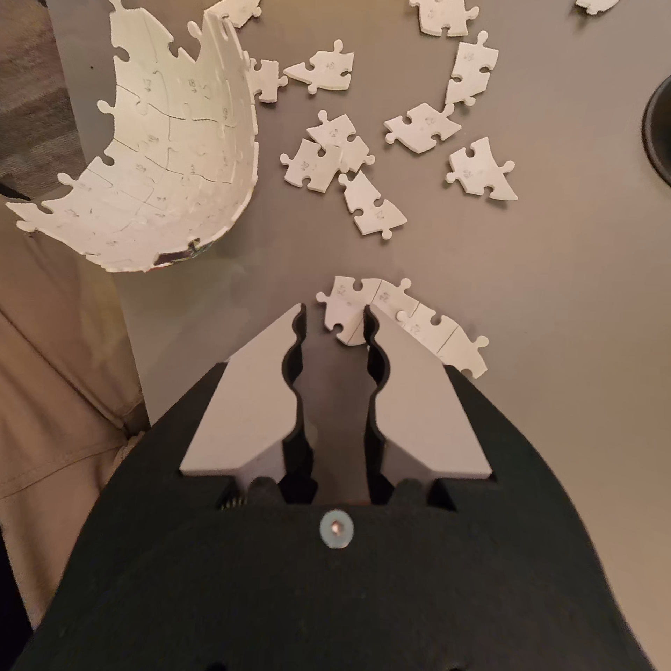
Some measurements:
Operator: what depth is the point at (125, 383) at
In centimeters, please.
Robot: 25.8
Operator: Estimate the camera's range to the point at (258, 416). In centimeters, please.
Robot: 7.5
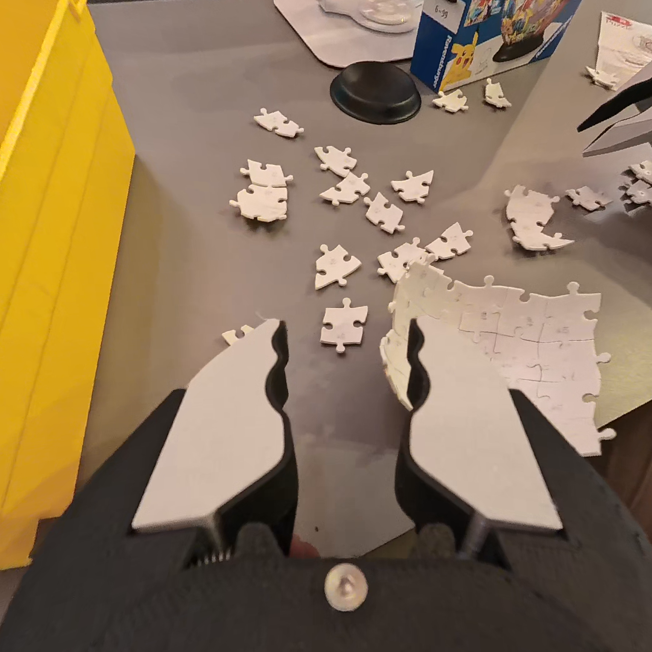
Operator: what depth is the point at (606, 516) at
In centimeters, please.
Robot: 5.6
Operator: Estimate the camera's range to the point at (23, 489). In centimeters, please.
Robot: 13.6
